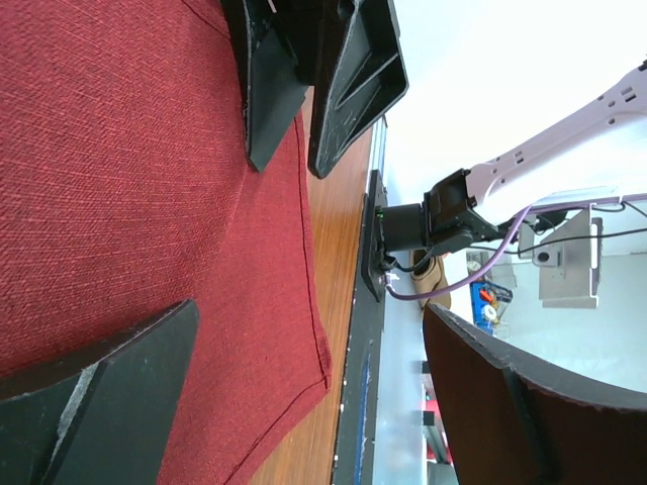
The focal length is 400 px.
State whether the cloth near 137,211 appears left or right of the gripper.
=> left
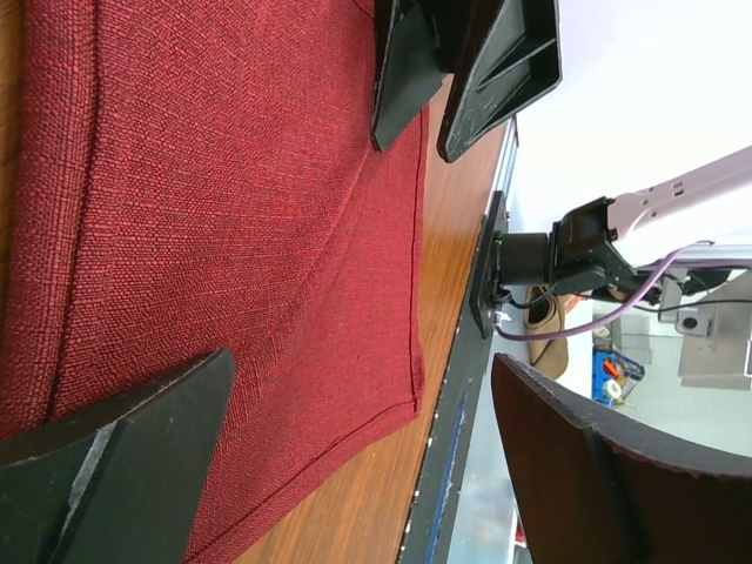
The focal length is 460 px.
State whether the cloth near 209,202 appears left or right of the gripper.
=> left
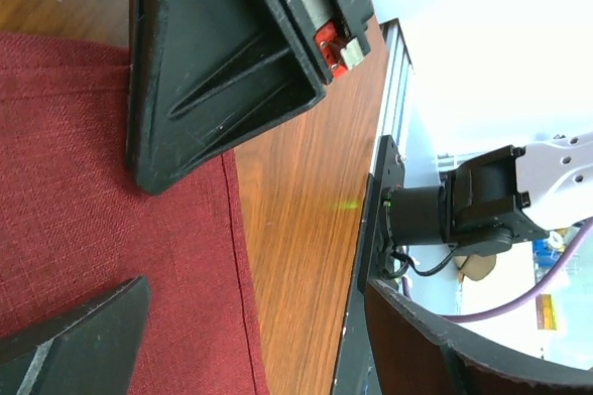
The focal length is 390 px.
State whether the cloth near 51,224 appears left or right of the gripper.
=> left
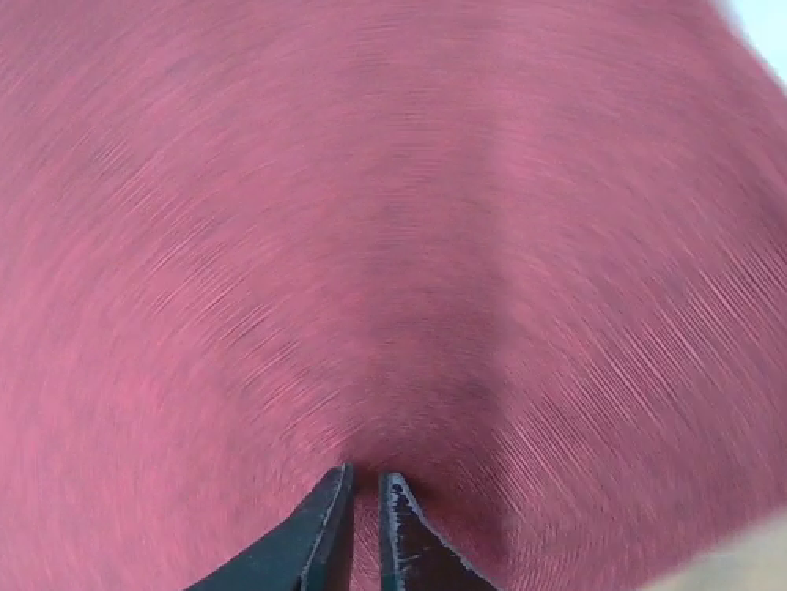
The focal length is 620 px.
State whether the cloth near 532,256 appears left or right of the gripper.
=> right
